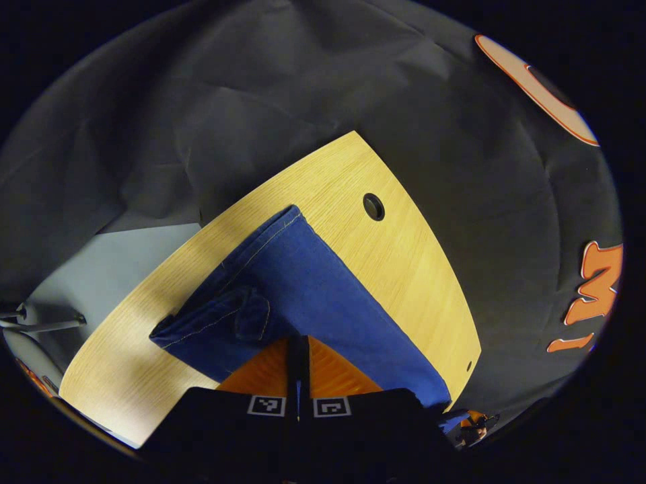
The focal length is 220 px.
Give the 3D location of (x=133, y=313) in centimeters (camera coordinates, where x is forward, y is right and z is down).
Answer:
(13.0, -17.2, 7.6)

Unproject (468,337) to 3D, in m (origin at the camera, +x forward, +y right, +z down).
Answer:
(0.596, 0.558, 0.396)

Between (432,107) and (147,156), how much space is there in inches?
26.77

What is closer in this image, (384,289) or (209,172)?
(384,289)

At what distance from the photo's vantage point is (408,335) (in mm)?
357

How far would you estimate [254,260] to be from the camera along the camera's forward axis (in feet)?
0.710

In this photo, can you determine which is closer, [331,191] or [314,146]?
[331,191]

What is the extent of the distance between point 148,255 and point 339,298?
0.861 meters

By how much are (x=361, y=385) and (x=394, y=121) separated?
0.474 metres

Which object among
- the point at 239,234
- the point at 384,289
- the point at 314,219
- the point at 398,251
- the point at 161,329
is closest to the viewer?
the point at 161,329

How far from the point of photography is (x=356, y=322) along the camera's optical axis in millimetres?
284

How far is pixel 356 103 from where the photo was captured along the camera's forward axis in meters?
0.363

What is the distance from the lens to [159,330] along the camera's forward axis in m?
0.133

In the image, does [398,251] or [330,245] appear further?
[398,251]

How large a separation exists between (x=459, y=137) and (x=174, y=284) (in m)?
0.497

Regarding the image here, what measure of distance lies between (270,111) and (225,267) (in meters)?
0.415

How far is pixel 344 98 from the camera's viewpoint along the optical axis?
35.9 centimetres

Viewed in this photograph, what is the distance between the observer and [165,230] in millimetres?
761

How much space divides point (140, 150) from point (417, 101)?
25.60 inches

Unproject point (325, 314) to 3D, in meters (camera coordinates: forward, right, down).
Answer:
(0.255, 0.004, 0.102)

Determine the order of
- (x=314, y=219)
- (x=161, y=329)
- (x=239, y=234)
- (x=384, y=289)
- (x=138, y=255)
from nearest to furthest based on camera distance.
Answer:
(x=161, y=329), (x=239, y=234), (x=314, y=219), (x=384, y=289), (x=138, y=255)

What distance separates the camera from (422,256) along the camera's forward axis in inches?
17.73

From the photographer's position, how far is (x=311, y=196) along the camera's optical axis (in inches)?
11.75
